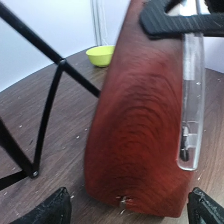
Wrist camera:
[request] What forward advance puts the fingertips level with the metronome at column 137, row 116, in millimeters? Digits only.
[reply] 30
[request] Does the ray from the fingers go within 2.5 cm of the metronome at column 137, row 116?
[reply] No.
